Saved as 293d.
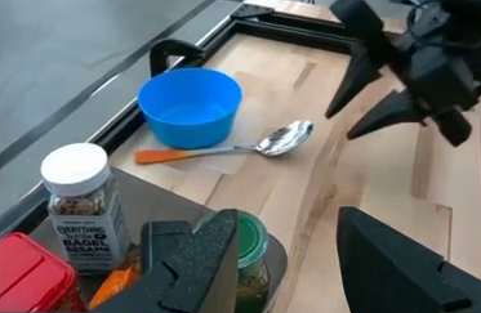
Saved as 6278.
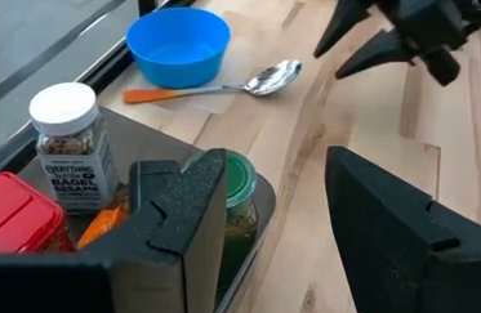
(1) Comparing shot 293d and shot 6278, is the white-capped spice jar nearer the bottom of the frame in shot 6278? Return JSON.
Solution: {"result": "no"}
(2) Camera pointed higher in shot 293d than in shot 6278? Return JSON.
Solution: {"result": "yes"}
